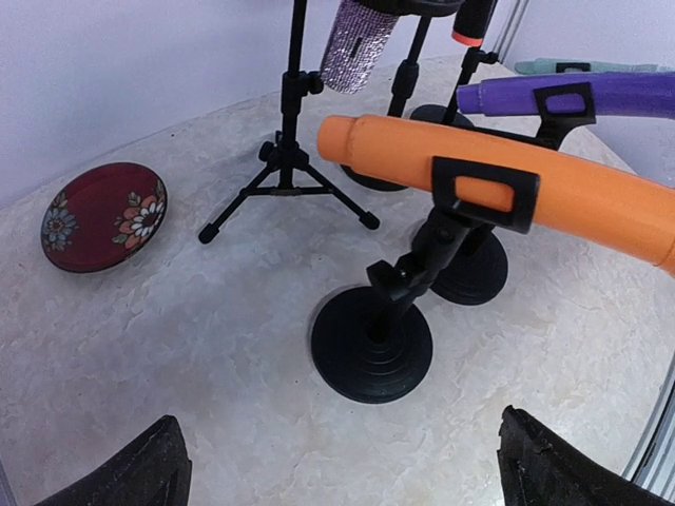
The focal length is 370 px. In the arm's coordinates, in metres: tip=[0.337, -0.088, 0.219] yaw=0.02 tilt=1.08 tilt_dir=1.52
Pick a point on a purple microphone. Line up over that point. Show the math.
Purple microphone: at (622, 94)
Going straight down, the gripper lands at: (309, 470)
Error right in the picture ~ 0.197 m
Error up in the picture ~ 0.185 m
Picture right, in the arm's axes = (cos(yaw), sin(yaw)) = (cos(0.02), sin(0.02)) = (1.000, 0.020)
Picture up, in the arm's axes = (-sin(yaw), cos(yaw)) = (-0.020, 1.000)
Move = error right * picture right + error up * picture up = 0.197 * (1.000, 0.020) + 0.185 * (-0.020, 1.000) = (0.193, 0.189) m
Target = tip + move = (0.337, -0.088) + (0.193, 0.189) = (0.530, 0.101) m
Length of the move = sqrt(0.193**2 + 0.189**2) = 0.270 m
Lined up to begin with (within 0.02 m)? 0.270 >= 0.02, so no
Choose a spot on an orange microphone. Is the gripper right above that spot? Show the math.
Orange microphone: at (596, 202)
Going straight down, the gripper lands at: (309, 470)
Error right in the picture ~ 0.097 m
Error up in the picture ~ 0.071 m
Picture right, in the arm's axes = (cos(yaw), sin(yaw)) = (cos(0.02), sin(0.02)) = (1.000, 0.020)
Picture up, in the arm's axes = (-sin(yaw), cos(yaw)) = (-0.020, 1.000)
Move = error right * picture right + error up * picture up = 0.097 * (1.000, 0.020) + 0.071 * (-0.020, 1.000) = (0.096, 0.073) m
Target = tip + move = (0.337, -0.088) + (0.096, 0.073) = (0.433, -0.015) m
Length of the move = sqrt(0.096**2 + 0.073**2) = 0.121 m
Lined up (within 0.02 m)? 0.121 >= 0.02, so no
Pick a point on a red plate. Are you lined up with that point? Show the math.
Red plate: at (109, 211)
Going straight down, the gripper lands at: (309, 470)
Error right in the picture ~ -0.240 m
Error up in the picture ~ 0.246 m
Picture right, in the arm's axes = (cos(yaw), sin(yaw)) = (cos(0.02), sin(0.02)) = (1.000, 0.020)
Picture up, in the arm's axes = (-sin(yaw), cos(yaw)) = (-0.020, 1.000)
Move = error right * picture right + error up * picture up = -0.240 * (1.000, 0.020) + 0.246 * (-0.020, 1.000) = (-0.245, 0.241) m
Target = tip + move = (0.337, -0.088) + (-0.245, 0.241) = (0.092, 0.153) m
Length of the move = sqrt((-0.245)**2 + 0.241**2) = 0.344 m
Lined up (within 0.02 m)? 0.344 >= 0.02, so no
